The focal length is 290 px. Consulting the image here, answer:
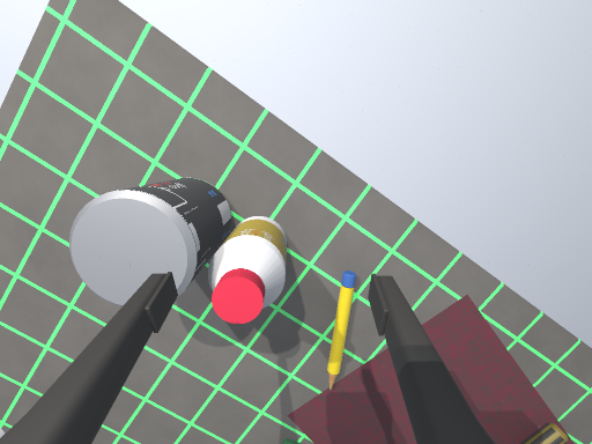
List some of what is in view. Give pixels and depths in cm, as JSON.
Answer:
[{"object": "marker", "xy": [341, 325], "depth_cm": 28.5}, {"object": "can", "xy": [148, 236], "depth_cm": 16.3}, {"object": "bottle", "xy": [248, 269], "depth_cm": 17.6}]

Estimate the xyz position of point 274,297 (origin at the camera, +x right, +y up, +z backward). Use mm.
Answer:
(-15, -53, -200)

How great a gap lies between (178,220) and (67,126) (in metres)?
0.18

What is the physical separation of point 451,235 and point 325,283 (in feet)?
2.79

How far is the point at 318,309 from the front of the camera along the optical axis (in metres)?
0.30

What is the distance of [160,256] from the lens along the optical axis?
0.17 m

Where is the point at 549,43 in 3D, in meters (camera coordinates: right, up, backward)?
(0.753, 0.530, -0.850)

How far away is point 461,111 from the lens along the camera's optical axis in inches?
34.96

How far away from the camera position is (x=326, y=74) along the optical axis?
859mm

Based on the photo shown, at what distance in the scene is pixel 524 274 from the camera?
1.01 m

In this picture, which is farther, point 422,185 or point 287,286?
point 422,185

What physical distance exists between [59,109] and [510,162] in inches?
44.41

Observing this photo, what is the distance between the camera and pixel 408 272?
288mm

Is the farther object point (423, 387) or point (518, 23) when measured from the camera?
point (518, 23)

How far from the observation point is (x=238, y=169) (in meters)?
0.26

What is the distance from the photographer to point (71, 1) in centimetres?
23.2

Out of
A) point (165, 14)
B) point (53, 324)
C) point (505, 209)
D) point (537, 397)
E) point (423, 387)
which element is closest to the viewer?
point (423, 387)

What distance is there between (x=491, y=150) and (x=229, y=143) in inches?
37.93
